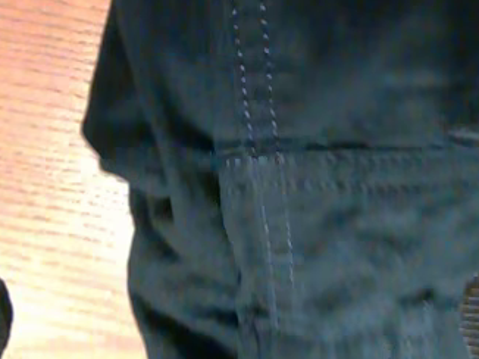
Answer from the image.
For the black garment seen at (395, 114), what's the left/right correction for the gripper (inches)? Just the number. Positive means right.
1.9
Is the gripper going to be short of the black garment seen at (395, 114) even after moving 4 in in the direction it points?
no
